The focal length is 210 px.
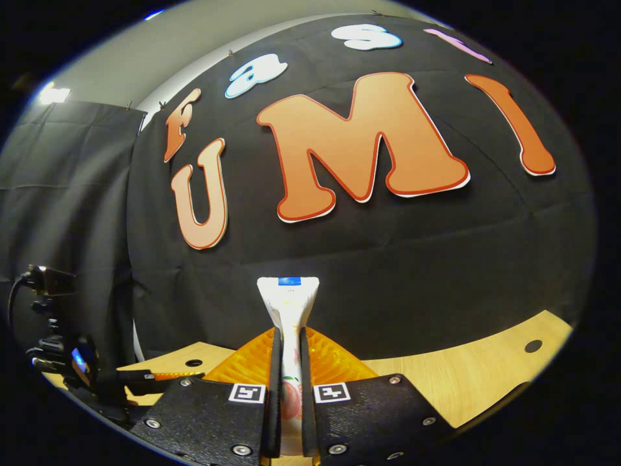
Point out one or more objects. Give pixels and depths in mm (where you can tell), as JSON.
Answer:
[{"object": "toothpaste", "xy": [288, 304], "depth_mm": 136}, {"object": "desk", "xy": [453, 382]}]

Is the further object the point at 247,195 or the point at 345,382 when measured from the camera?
the point at 247,195

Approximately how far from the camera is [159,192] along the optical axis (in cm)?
64.5

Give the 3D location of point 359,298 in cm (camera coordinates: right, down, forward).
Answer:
(9.8, 14.4, 38.2)

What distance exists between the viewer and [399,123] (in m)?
0.314

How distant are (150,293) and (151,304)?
0.178 ft

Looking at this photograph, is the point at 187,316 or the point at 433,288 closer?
the point at 433,288

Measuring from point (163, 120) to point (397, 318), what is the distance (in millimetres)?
1291

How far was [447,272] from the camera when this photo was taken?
0.316 meters

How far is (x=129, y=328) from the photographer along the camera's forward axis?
52.7 centimetres

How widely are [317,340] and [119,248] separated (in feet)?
3.100

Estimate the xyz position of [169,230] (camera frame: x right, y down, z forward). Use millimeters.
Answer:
(-495, -15, 616)

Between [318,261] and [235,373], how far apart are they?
1.115 ft

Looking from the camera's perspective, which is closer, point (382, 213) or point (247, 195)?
point (382, 213)

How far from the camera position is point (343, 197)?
375 millimetres

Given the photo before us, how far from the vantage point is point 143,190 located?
2.207 ft

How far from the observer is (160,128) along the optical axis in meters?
0.703

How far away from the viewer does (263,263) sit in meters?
0.457
